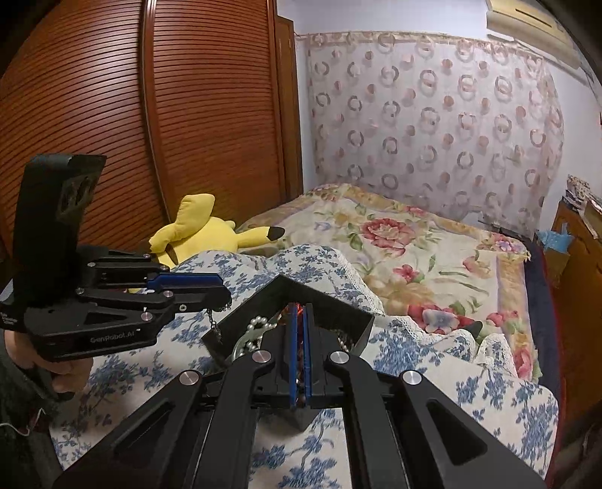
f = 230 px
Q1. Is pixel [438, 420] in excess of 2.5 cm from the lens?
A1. Yes.

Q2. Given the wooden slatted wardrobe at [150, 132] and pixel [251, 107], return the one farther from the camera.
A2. Pixel [251, 107].

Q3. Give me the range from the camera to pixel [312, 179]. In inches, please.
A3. Around 92.0 in.

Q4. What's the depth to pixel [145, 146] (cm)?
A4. Around 66.4 cm.

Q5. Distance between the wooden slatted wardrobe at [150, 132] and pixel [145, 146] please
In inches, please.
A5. Around 2.6 in.

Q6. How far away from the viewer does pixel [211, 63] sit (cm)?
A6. Around 68.5 cm.

